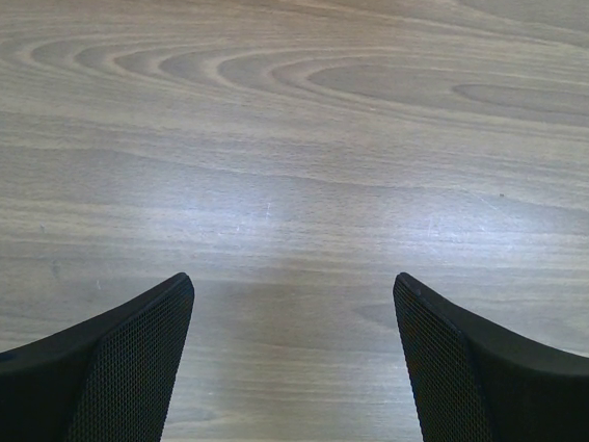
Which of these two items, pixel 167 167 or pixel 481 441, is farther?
pixel 167 167

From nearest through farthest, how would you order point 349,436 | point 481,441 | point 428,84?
point 481,441 < point 349,436 < point 428,84

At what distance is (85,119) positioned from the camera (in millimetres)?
253

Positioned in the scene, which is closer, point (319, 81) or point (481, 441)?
point (481, 441)

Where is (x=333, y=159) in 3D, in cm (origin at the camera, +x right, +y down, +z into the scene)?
(2.5, -3.8, 25.7)

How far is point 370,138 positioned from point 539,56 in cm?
13.1

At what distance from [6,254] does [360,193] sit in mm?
216

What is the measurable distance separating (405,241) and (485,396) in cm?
18.5

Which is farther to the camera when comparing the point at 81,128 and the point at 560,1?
the point at 560,1

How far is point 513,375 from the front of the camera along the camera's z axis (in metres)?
0.063

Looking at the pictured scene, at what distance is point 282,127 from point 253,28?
0.218 feet

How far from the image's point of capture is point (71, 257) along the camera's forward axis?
9.65 inches

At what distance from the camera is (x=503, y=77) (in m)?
0.266

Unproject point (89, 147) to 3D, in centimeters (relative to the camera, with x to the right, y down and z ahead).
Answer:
(-12.4, -4.5, 25.1)

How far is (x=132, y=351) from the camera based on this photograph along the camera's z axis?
10.1 cm

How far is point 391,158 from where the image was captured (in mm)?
258

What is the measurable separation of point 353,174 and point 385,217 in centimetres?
3.4

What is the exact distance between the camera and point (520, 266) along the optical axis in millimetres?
256

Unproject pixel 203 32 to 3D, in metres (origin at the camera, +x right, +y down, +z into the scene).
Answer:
(-0.057, -0.118, 0.260)

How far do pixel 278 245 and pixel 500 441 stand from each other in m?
0.190

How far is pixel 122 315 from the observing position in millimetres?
104

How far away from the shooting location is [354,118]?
26.0 cm

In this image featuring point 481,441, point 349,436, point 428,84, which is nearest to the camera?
point 481,441
